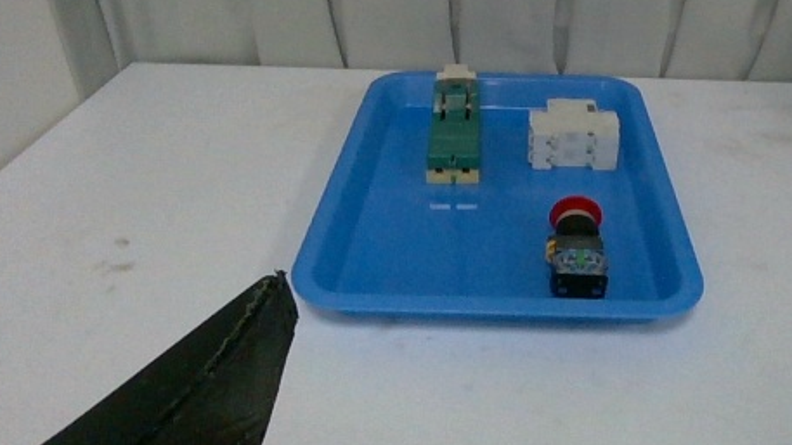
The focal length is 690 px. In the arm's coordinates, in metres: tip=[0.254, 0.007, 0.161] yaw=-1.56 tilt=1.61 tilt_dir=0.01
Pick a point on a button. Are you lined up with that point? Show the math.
Button: at (574, 246)
Going straight down, the gripper lands: below the image
Offset right in the image: about 0.047 m
Offset up in the image: about 0.297 m
Image right, in the arm's axes = (cos(yaw), sin(yaw)) = (cos(-1.56), sin(-1.56)) = (0.011, -1.000)
Image up, in the arm's axes = (-sin(yaw), cos(yaw)) = (1.000, 0.011)
Move = offset right * image right + offset up * image up = 0.047 * (0.011, -1.000) + 0.297 * (1.000, 0.011) = (0.298, -0.044) m
New position = tip + move = (0.254, 0.007) + (0.298, -0.044) = (0.552, -0.037) m
Distance to move = sqrt(0.298^2 + (-0.044)^2) = 0.301 m
Lined up (within 0.02 m)? 0.301 >= 0.02, so no
